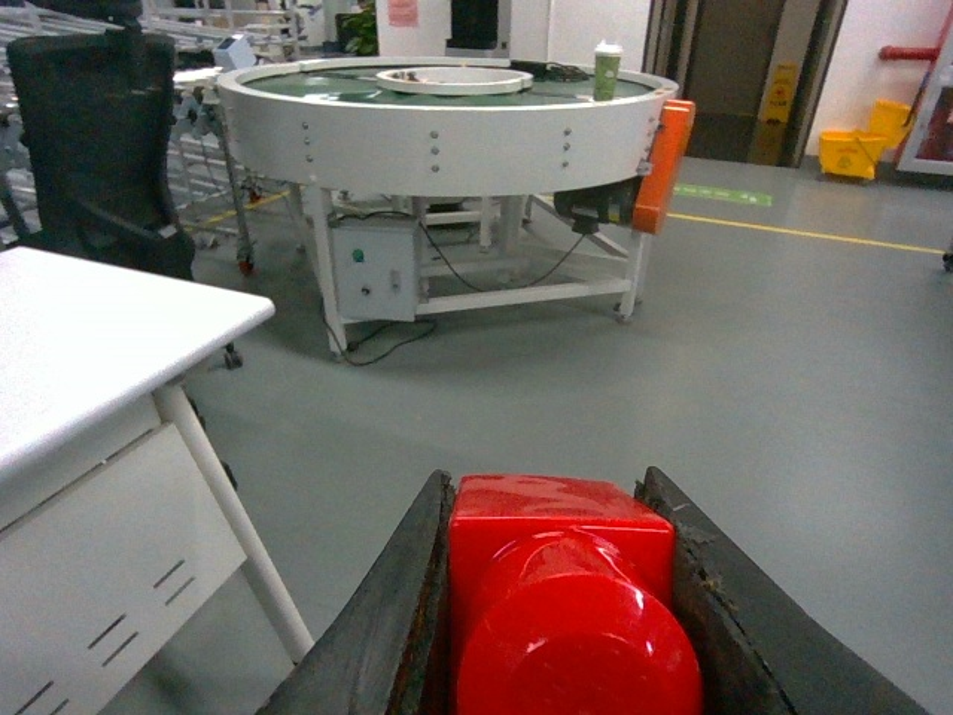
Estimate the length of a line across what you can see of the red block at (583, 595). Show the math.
Real size ~ 2.9 cm
Opposite edges: (451, 595), (672, 595)
Size in pixels = 672 - 451 = 221 px
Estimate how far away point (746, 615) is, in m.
0.069
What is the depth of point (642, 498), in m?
0.101
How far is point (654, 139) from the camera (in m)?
1.976
